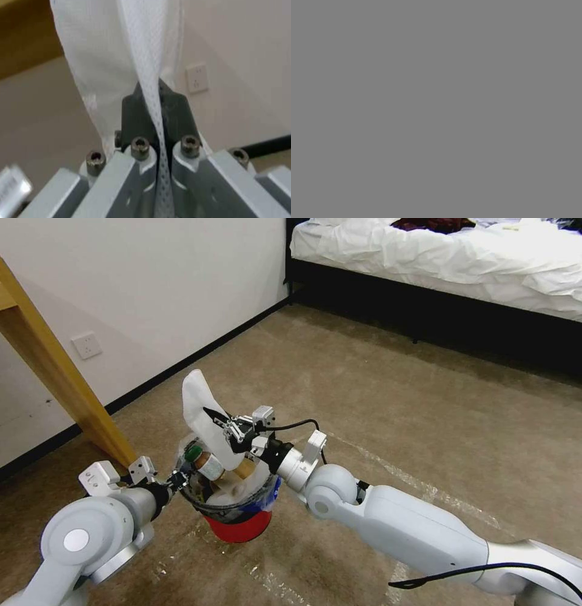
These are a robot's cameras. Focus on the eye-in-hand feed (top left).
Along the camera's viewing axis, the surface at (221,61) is 94 centimetres out.
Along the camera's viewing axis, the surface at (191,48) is 94 centimetres out.
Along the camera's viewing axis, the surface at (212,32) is 92 centimetres out.
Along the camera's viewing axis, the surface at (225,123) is 100 centimetres out.
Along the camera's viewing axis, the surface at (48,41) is 87 centimetres out.
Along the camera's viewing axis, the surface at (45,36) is 87 centimetres out.
